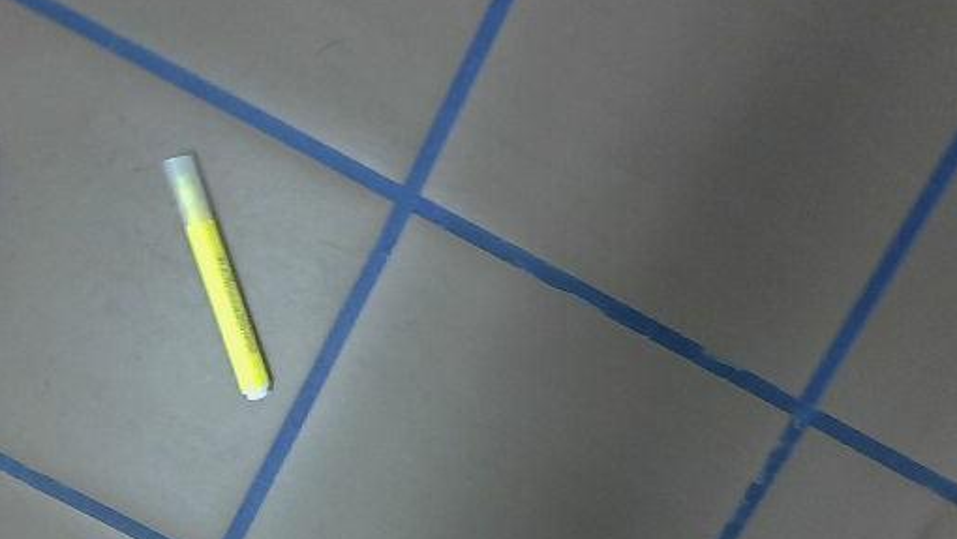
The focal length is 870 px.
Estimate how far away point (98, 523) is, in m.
0.497
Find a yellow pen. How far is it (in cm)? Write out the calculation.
Position in the image: (214, 263)
Edge pixels: (176, 156), (260, 397)
Apparent size = sqrt((260 - 176)**2 + (397 - 156)**2) = 255 px
Real size ~ 13.4 cm
Depth = focal length * real size / apparent size = 870 * 13.4 / 255 = 45.7 cm
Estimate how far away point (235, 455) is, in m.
0.488
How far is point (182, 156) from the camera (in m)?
0.456
